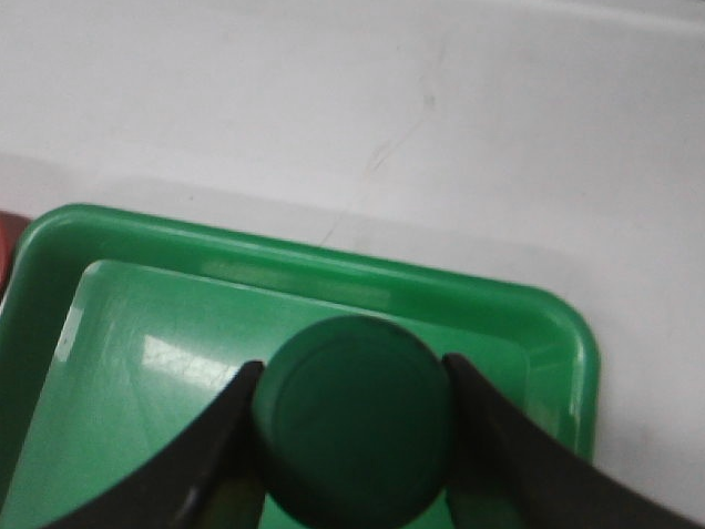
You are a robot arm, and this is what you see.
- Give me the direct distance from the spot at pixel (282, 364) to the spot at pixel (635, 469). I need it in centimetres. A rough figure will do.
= 20
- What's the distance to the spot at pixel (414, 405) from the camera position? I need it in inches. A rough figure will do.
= 4
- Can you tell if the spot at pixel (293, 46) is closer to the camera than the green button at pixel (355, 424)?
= No.
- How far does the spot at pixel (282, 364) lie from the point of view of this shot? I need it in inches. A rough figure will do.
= 4
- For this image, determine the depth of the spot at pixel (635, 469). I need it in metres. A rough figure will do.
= 0.23
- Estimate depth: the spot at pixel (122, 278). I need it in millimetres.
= 262
